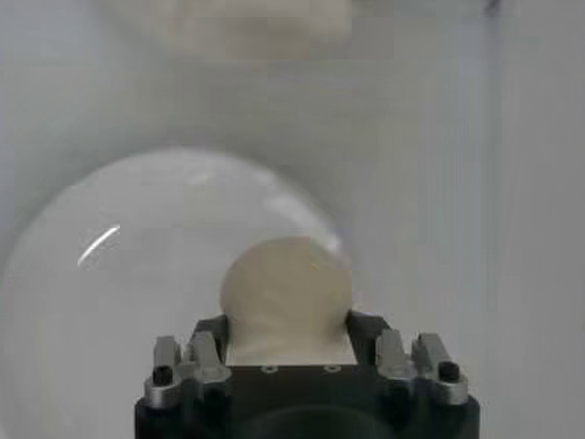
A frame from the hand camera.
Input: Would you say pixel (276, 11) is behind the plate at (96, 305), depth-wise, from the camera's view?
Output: no
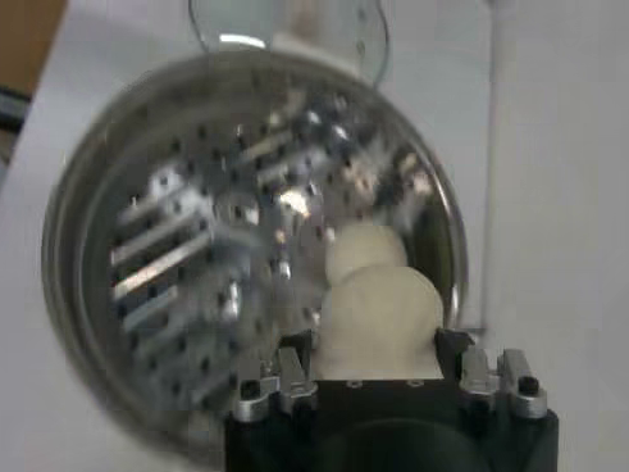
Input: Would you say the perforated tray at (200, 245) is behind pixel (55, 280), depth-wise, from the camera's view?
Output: yes
